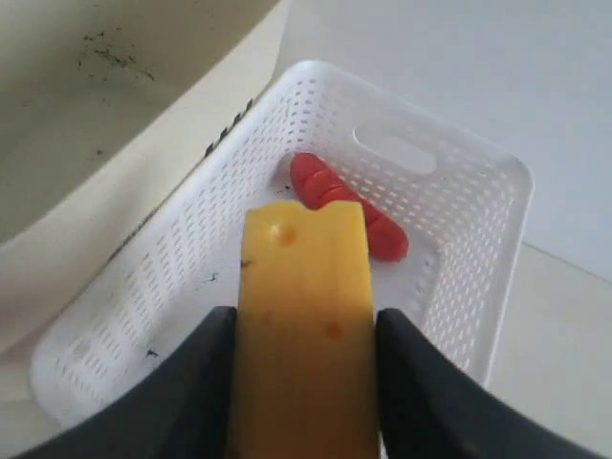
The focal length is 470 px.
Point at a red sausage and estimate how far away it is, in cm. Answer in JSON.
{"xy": [384, 237], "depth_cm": 29.2}
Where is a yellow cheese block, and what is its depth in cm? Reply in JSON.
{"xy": [304, 277], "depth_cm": 11.1}
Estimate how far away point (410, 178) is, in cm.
29.2
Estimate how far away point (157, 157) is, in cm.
16.7
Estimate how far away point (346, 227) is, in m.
0.12
